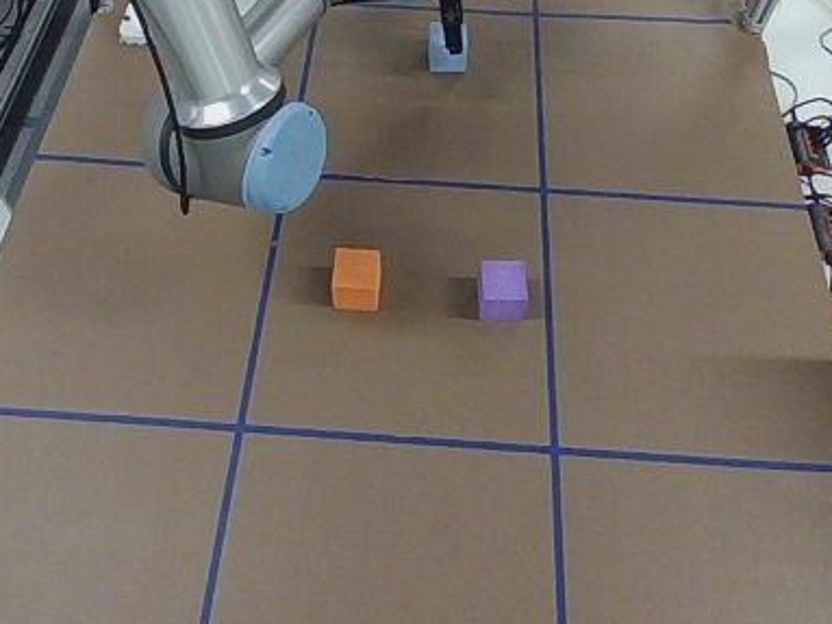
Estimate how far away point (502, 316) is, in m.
1.099
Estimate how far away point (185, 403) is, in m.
1.039
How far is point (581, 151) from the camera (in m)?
1.279
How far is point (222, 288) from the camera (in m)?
1.135
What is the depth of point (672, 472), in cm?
98.9
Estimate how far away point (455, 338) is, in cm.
109.4
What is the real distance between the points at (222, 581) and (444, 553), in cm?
25.6
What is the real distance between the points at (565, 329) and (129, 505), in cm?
60.1
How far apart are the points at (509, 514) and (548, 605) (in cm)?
10.5
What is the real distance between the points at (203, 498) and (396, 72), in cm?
74.7
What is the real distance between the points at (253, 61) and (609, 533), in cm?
67.9
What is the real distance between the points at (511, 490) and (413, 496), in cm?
11.9
